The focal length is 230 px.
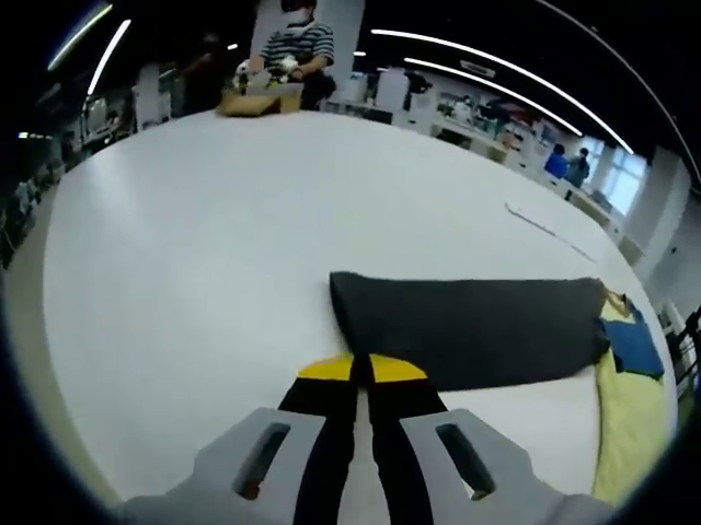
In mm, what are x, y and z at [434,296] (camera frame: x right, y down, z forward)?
(56, 30, 168)

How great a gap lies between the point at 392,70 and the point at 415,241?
2417 millimetres

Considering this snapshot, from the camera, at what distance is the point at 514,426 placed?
0.098 m

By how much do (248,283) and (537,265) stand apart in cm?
34.0

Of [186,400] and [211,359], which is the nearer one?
[186,400]

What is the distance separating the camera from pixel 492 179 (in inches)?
21.35

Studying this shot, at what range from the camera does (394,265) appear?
203 mm

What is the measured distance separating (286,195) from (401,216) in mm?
144

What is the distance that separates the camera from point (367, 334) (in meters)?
0.138

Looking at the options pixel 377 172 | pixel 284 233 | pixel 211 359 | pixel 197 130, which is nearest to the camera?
pixel 211 359

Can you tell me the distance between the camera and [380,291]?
16.8 centimetres

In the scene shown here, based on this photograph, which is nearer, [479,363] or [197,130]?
[479,363]

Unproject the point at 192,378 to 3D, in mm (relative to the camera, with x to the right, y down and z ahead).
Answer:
(-99, 71, 96)

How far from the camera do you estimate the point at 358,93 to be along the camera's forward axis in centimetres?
200.6

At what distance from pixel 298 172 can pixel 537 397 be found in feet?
1.312

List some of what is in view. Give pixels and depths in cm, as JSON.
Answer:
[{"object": "grey sleeve", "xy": [471, 328], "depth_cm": 14.8}, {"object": "large white table", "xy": [198, 219], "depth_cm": 20.9}]

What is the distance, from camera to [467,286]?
0.179 m

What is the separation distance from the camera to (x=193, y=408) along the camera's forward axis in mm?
83
